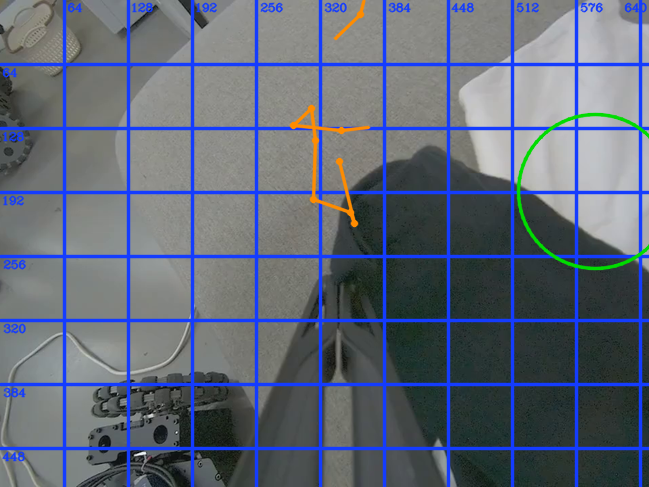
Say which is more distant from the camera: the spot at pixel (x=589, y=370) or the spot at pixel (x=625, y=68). The spot at pixel (x=625, y=68).
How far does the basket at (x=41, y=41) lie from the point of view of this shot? 1032 mm.
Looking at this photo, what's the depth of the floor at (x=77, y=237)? 847 mm.
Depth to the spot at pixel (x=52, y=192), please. 942 mm.
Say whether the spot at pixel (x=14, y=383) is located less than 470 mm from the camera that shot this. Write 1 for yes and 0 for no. 0
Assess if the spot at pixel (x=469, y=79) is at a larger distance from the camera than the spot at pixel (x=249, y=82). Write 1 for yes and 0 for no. 0
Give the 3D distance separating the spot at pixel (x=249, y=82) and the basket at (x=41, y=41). 1174 mm.
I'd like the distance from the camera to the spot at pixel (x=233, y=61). 353 mm.
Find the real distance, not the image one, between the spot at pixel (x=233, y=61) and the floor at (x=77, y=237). 740 mm.
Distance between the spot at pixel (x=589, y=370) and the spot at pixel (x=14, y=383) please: 1059 mm.
